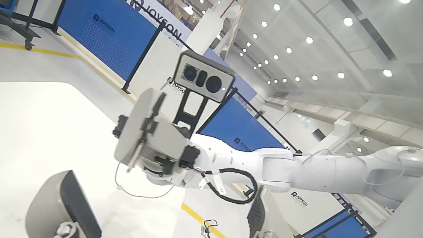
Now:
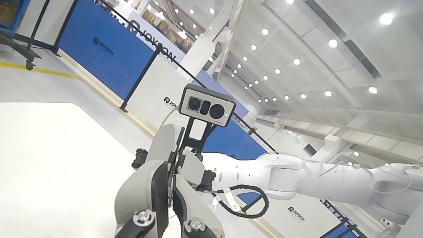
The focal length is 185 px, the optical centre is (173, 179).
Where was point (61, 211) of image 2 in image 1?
hidden
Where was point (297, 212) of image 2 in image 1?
[300, 197]
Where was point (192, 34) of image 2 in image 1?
[199, 10]
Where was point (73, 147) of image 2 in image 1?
[66, 127]
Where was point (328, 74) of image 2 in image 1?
[341, 54]
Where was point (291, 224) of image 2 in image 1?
[293, 209]
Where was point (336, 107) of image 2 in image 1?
[348, 90]
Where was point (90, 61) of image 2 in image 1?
[91, 40]
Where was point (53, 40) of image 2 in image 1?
[52, 19]
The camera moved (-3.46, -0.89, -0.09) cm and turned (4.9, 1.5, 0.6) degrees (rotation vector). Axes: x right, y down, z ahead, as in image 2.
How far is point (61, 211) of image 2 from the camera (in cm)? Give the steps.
Match in image 1: hidden, so can't triangulate
Depth ≈ 34.4 cm
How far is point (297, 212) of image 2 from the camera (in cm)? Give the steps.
Match in image 1: (300, 197)
Lens distortion: small
With the camera's turn undone = (300, 197) rotated by (-4.9, -1.5, -0.6) degrees = (295, 211)
Parallax in x = 295 − 297 = -2 px, too small to triangulate
Depth ≈ 334.6 cm
